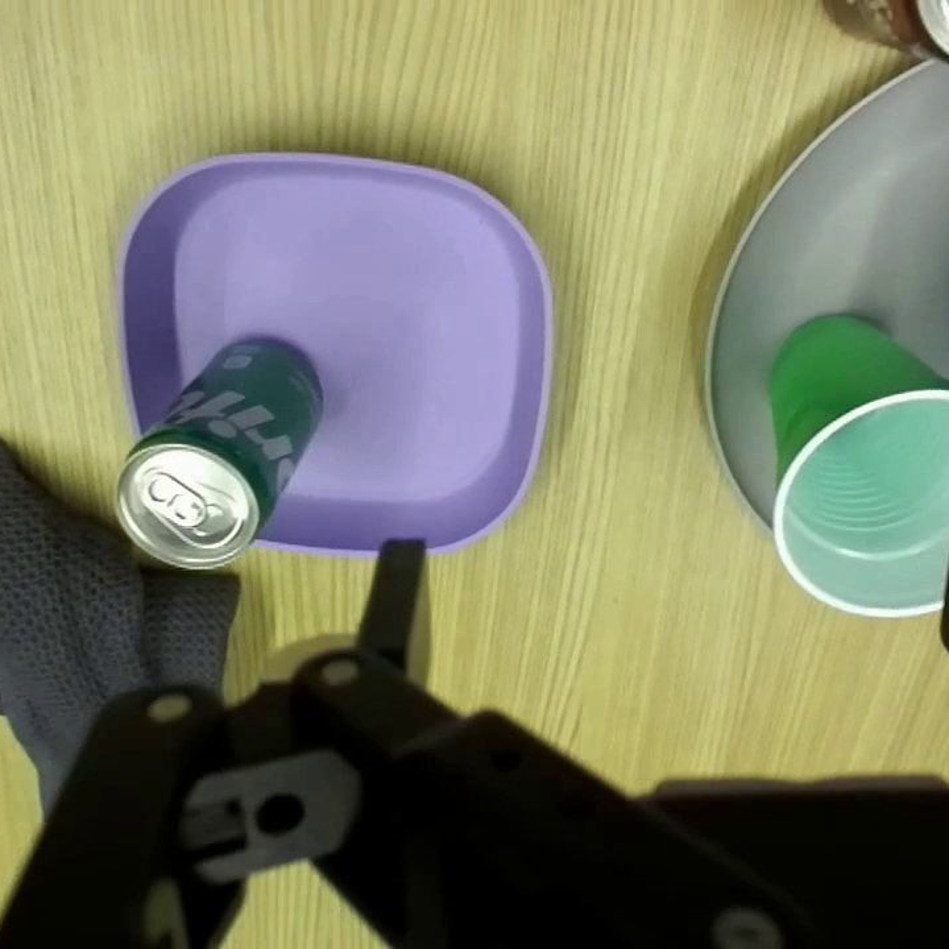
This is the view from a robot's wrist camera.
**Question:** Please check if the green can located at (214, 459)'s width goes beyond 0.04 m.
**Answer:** Yes.

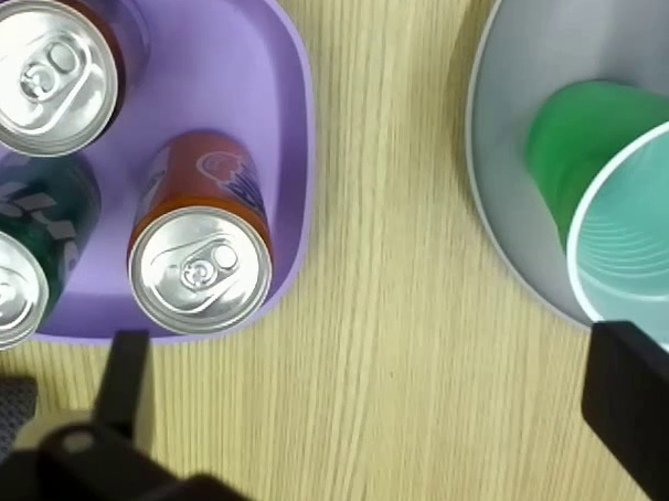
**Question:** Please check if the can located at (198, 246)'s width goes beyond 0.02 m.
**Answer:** Yes.

